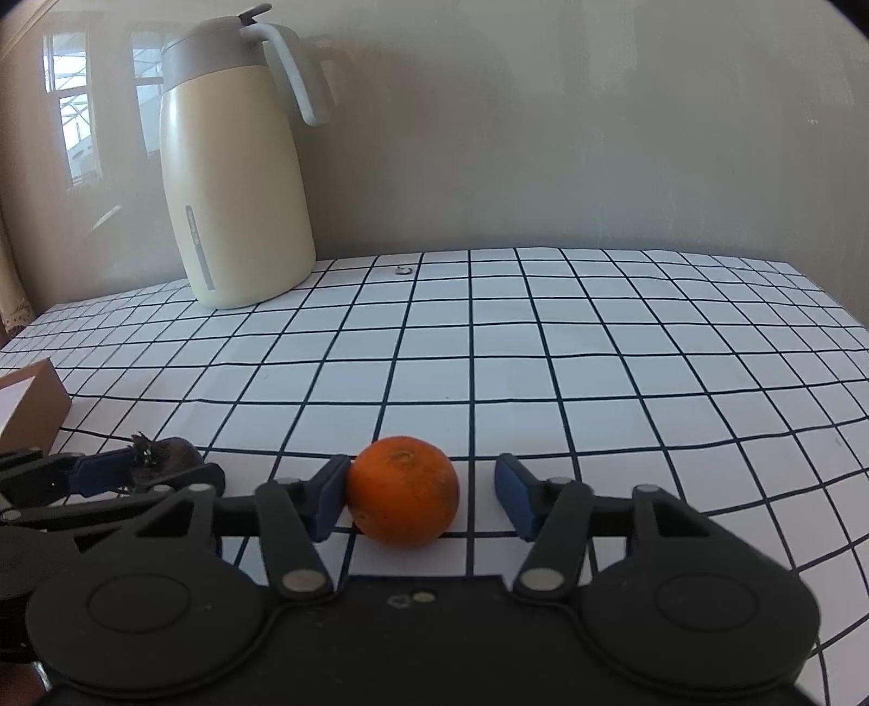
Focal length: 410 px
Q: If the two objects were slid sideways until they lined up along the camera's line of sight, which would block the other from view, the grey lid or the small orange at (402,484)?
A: the small orange
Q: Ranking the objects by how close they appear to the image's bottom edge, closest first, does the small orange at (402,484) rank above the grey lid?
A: yes
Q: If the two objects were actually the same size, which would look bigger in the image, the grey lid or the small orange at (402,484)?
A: the small orange
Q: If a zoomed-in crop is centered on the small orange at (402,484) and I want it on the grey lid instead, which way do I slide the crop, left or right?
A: left
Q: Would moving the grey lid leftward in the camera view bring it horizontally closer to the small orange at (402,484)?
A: no
